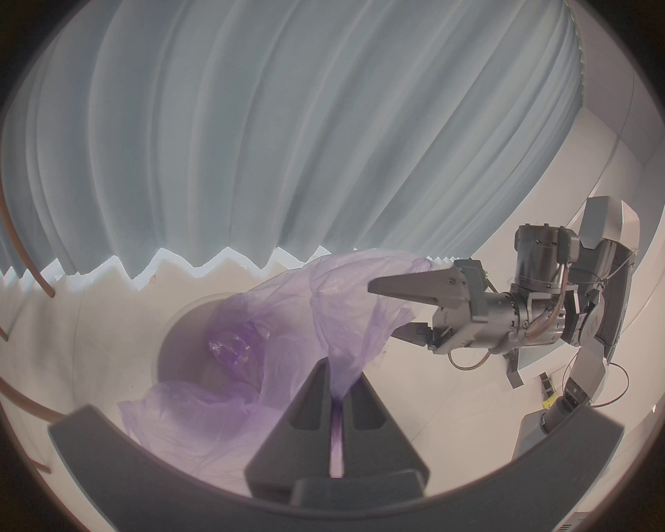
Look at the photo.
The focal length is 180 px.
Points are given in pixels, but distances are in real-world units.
- What is the distance between the spot at <452, 191> and the spot at <391, 124>, measured point to point? Spell it out.
- Fifty-four centimetres
- is the spot at <174, 197> nearer to camera compared to the spot at <391, 124>
Reply YES or NO.
- YES
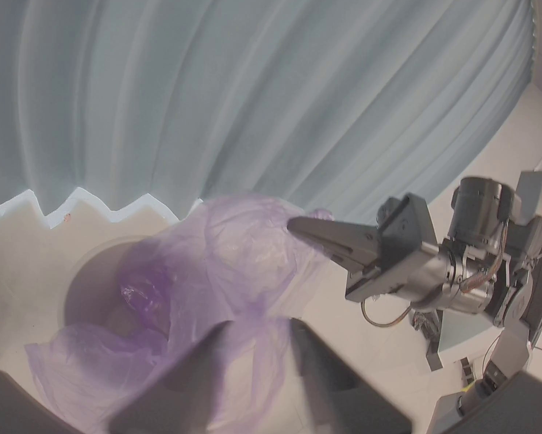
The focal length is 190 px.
- What is the distance between the spot at <376, 274> and the spot at <217, 125>, measured point to point? Spell it out.
- Forty-one centimetres
- is the spot at <378, 71> nearer to camera compared to the spot at <376, 274>
Reply YES or NO.
- NO
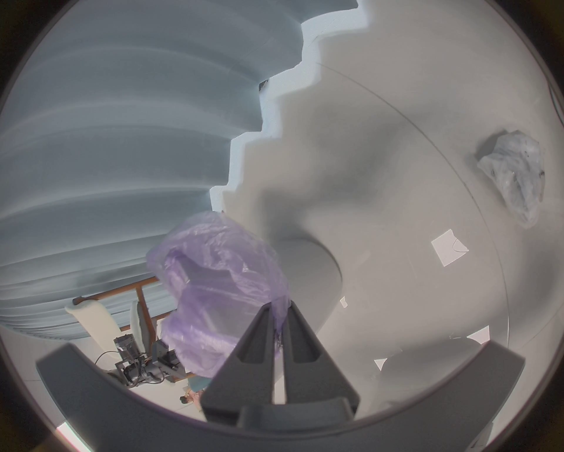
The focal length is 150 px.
- What is the distance between the spot at <305, 126> and the spot at <191, 159>, measured point to point? Spell it out.
- Thirty centimetres
